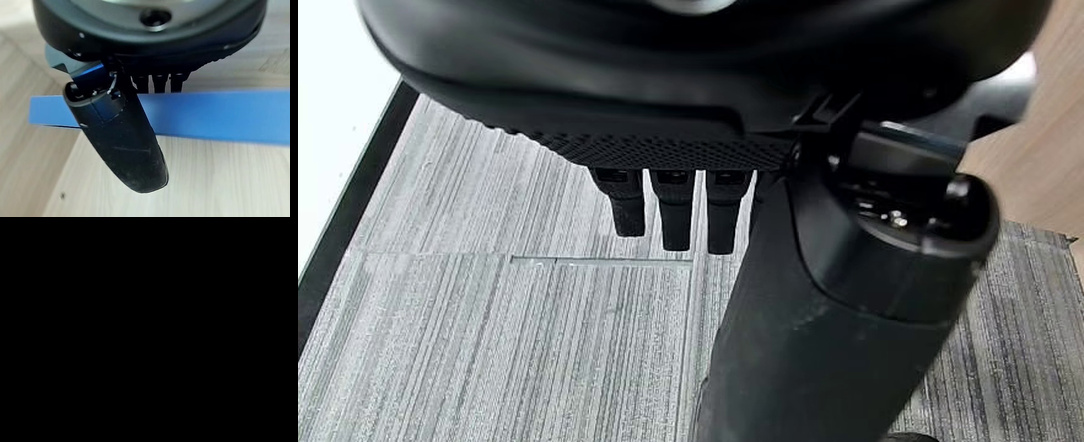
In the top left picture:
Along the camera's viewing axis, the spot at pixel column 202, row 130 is 0.095m out.
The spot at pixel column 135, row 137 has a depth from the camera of 0.064m.
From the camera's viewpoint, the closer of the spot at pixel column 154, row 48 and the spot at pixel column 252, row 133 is the spot at pixel column 154, row 48.
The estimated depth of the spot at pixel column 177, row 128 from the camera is 0.099m.
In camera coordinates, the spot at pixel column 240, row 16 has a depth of 0.041m.
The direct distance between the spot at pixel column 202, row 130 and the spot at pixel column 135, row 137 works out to 0.054m.
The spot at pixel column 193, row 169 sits 0.232m from the camera.
